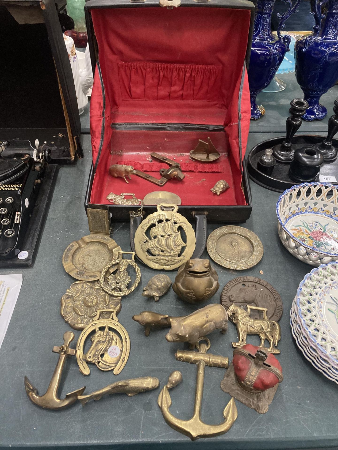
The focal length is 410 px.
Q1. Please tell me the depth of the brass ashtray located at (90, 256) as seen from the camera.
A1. Its depth is about 74.3 centimetres.

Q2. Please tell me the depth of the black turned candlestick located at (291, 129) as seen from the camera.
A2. Its depth is about 89.0 centimetres.

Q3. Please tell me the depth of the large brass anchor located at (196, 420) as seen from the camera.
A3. Its depth is about 55.8 centimetres.

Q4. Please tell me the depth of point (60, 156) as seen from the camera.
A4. Its depth is about 93.1 centimetres.

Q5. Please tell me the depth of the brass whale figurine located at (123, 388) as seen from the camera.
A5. Its depth is about 57.6 centimetres.

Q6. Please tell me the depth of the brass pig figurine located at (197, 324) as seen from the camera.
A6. Its depth is about 58.8 centimetres.

